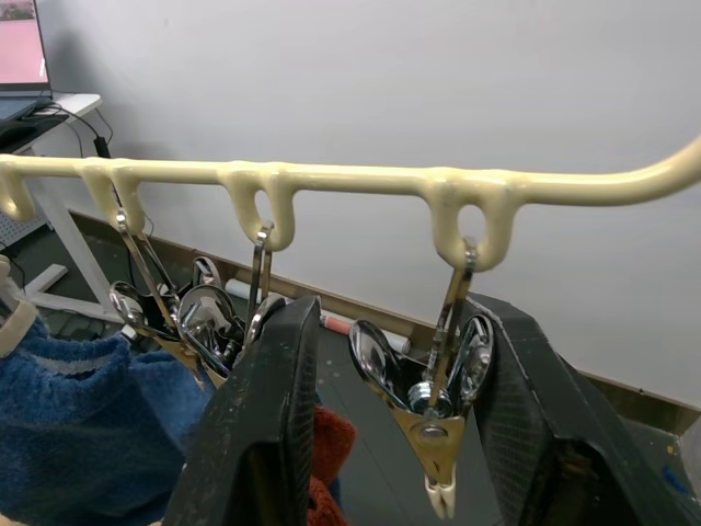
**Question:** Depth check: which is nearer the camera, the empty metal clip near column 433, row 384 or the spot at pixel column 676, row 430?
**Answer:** empty metal clip near column 433, row 384

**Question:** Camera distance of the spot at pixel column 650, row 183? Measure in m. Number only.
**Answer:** 0.070

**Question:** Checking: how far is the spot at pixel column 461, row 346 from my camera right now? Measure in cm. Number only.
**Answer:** 9.1

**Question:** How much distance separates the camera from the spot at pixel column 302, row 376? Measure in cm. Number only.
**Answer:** 7.1

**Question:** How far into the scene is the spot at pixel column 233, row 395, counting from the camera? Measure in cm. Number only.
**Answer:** 6.7

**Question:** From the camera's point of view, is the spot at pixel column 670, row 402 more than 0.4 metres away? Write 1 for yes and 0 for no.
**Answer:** 1

